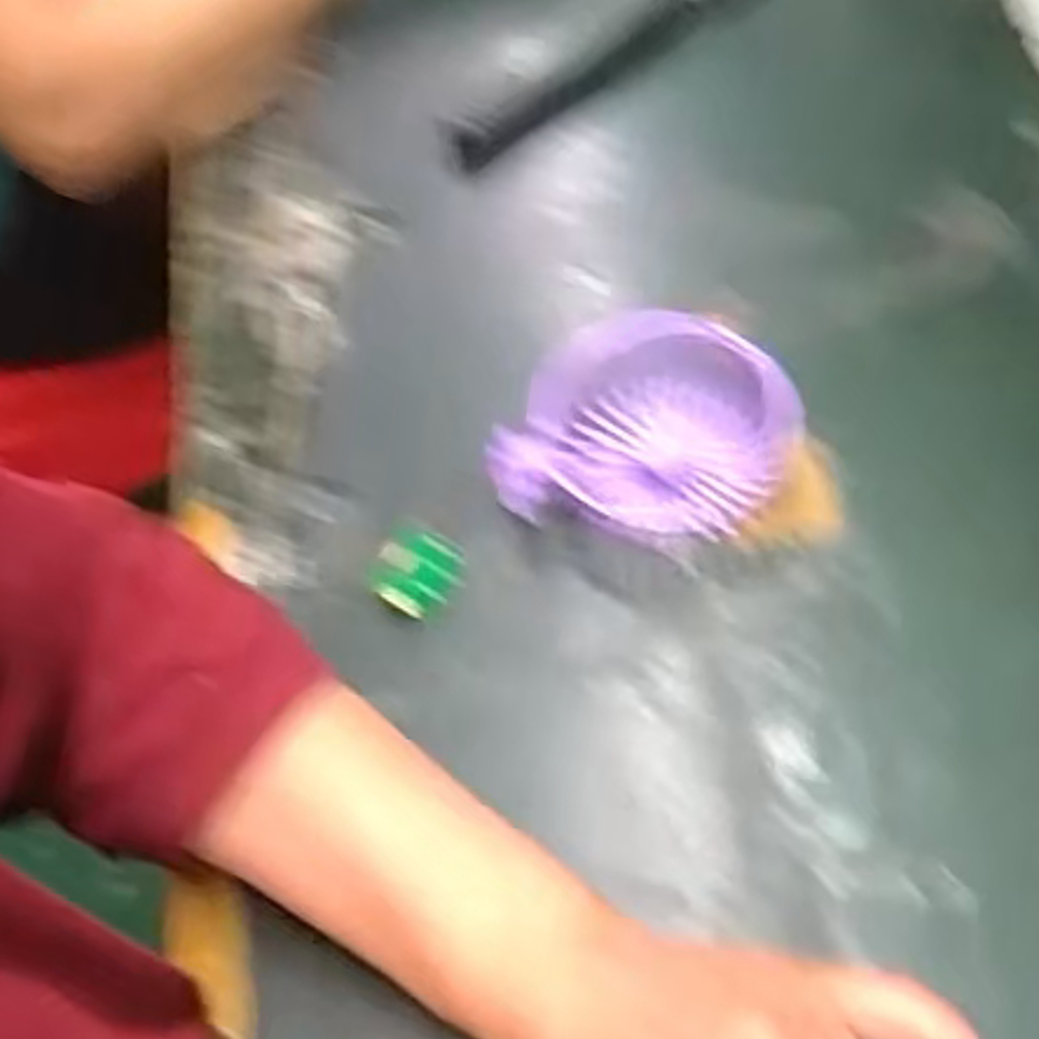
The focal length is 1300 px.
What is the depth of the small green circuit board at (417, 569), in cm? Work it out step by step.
Edges: (417, 528), (417, 621)
Actual size ≈ 3.5 cm
Size in the image = 621 - 528 = 93 px
Distance from the camera = focal length * actual size / size in the image = 1300 * 3.5 / 93 = 48.9 cm
